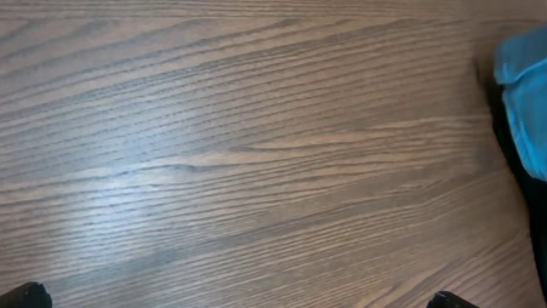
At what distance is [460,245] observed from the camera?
0.465 m

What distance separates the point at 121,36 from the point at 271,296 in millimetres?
253

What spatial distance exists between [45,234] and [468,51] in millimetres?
524

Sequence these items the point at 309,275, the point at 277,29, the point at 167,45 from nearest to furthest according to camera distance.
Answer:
the point at 167,45, the point at 309,275, the point at 277,29

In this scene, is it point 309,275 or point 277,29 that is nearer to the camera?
point 309,275

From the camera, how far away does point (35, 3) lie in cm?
28.7

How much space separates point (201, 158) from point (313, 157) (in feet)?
0.372

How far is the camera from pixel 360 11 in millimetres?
449

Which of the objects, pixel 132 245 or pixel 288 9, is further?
pixel 288 9

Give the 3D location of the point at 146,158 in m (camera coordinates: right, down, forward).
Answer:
(-0.102, 0.003, 0.308)

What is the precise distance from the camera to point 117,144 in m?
0.299

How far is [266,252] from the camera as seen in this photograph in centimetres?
34.6

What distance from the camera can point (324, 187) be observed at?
1.270 feet

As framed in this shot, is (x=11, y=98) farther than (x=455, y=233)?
No

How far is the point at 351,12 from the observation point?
0.442 m

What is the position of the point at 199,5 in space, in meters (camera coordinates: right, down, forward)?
(-0.067, -0.134, 0.354)

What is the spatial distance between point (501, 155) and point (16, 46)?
54.8 centimetres

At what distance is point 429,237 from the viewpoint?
444 millimetres

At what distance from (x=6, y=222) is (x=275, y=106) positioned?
240mm

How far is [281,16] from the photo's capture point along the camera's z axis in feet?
1.300

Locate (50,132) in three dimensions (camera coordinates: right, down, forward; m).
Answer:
(-0.164, -0.016, 0.277)

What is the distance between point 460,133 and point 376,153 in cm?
13.8

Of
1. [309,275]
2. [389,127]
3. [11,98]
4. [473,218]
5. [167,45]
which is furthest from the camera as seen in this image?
[473,218]
